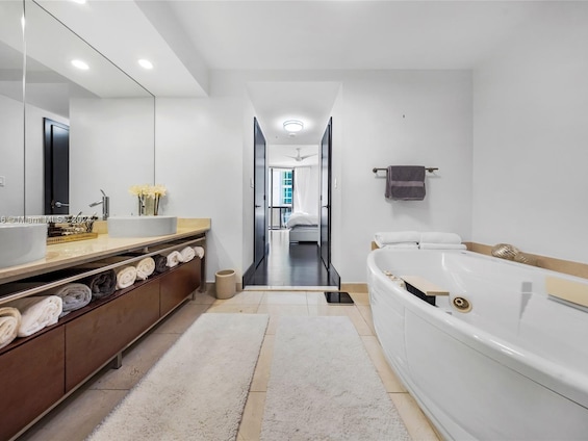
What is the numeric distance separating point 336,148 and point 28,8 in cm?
248

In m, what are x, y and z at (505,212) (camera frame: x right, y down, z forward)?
(1.86, -0.07, 2.01)

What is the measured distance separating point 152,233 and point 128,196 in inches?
30.6

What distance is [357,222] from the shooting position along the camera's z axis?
2387mm

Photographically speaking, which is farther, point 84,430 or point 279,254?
point 279,254

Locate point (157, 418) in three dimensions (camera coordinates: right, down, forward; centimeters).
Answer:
(-57, 83, 94)

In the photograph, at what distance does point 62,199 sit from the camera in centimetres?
153

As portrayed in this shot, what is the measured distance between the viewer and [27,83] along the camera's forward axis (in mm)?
1264

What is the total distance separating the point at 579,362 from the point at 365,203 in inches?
65.6

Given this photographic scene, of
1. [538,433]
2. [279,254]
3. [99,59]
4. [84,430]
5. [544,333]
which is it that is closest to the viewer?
[538,433]

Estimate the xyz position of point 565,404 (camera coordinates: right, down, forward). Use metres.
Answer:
(0.60, 0.40, 0.50)

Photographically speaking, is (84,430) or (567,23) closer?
(84,430)

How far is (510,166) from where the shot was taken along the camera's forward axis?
1.93 m

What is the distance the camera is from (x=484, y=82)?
2.20 meters

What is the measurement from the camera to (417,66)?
2300 millimetres

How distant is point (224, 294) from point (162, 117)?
1956mm

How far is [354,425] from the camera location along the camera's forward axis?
3.03 feet

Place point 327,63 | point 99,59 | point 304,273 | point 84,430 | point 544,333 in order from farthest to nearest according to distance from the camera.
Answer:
1. point 304,273
2. point 327,63
3. point 99,59
4. point 544,333
5. point 84,430

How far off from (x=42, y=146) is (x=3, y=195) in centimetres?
37

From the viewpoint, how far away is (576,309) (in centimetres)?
112

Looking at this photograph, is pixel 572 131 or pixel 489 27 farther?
pixel 489 27

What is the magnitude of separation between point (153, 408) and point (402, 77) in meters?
3.22

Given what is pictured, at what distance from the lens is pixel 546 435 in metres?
0.53
